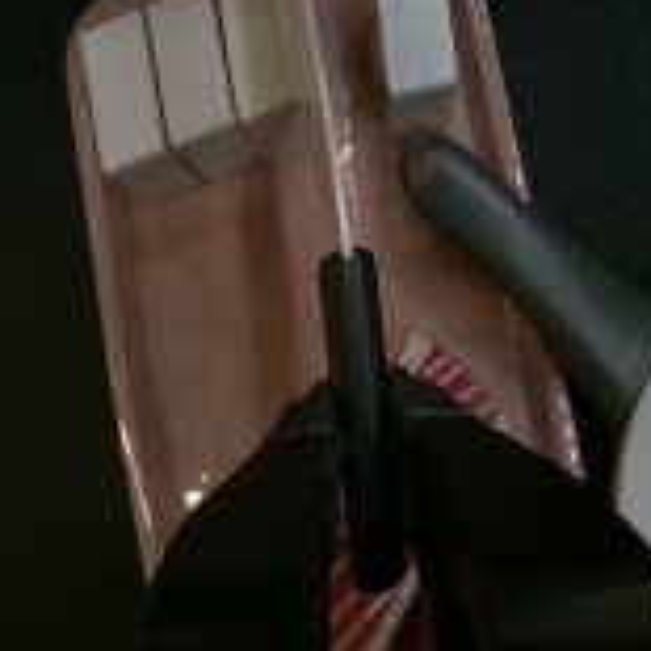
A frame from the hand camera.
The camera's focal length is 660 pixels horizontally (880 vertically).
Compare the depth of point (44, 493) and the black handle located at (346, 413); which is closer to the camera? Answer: The black handle located at (346, 413)
